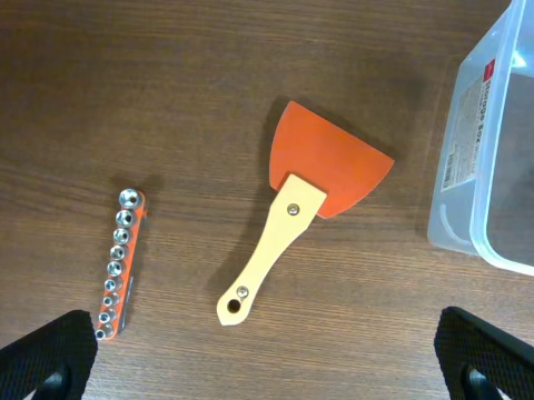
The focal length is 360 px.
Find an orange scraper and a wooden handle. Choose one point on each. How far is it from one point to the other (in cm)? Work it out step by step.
Orange scraper: pixel (327, 168), depth ≈ 29.0 cm
Wooden handle: pixel (297, 201), depth ≈ 28.5 cm
Offset across the image ≈ 3.6 cm
Depth offset = 29.0 - 28.5 = 0.5 cm
Total distance = √(offset across the image² + depth offset²) = √(3.6² + 0.5²) = 3.6 cm
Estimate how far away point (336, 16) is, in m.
0.320
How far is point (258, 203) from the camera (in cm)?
30.2
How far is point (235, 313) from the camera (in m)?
0.278
